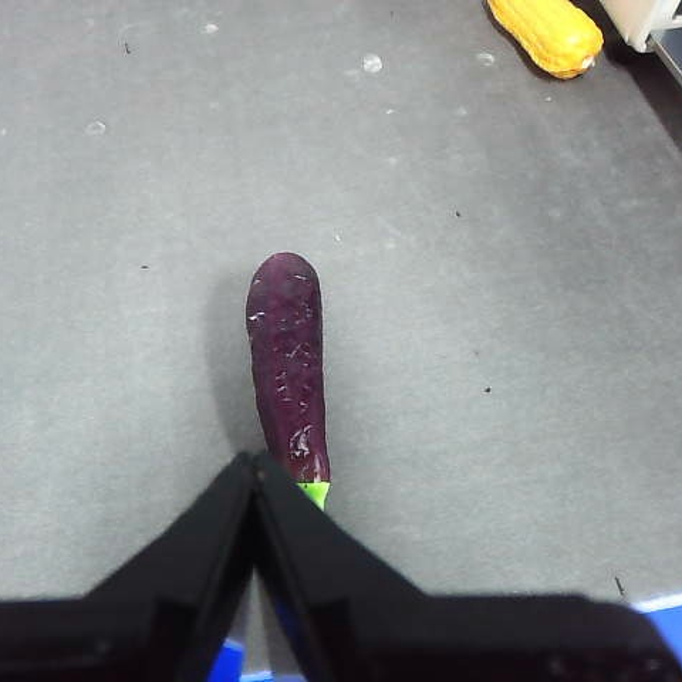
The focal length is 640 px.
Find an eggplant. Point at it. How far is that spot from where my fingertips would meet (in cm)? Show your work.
Where the fingertips would meet: pixel (257, 496), depth ~ 12.3 cm
Eggplant: pixel (287, 363), depth ~ 33.6 cm
Ahead = object depth - fingertip depth = 33.6 - 12.3 = 21.3 cm
Right of the fingertips ~ 1.7 cm
Down from the fingertips ~ -1.9 cm
Distance = sqrt(ahead**2 + right**2 + down**2) = sqrt(21.3**2 + 1.7**2 + (-1.9)**2) = 21.5 cm
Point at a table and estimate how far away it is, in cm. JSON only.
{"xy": [2, 284], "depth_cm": 43.2}
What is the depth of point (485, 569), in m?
0.32
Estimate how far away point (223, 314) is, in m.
0.41
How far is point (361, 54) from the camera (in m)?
0.53
